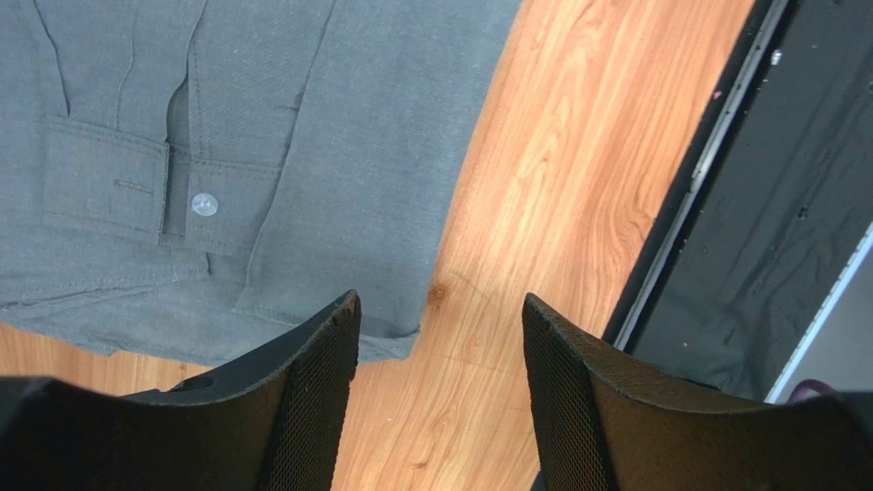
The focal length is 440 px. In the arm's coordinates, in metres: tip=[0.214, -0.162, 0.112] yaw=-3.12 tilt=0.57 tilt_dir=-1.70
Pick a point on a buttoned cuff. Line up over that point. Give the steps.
Buttoned cuff: at (108, 179)
Spot straight below the gripper: (424, 225)
Offset right in the picture ~ -0.156 m
Offset up in the picture ~ 0.028 m
Picture right, in the arm's axes = (cos(yaw), sin(yaw)) = (cos(-3.12), sin(-3.12)) = (-1.000, -0.022)
Picture up, in the arm's axes = (-sin(yaw), cos(yaw)) = (0.022, -1.000)
Move = offset right * picture right + offset up * picture up = -0.156 * (-1.000, -0.022) + 0.028 * (0.022, -1.000) = (0.157, -0.025) m
Target = tip + move = (0.214, -0.162) + (0.157, -0.025) = (0.371, -0.187) m
Length of the move = sqrt(0.157**2 + (-0.025)**2) = 0.159 m
Lined up before the move (within 0.02 m)? 0.159 >= 0.02, so no
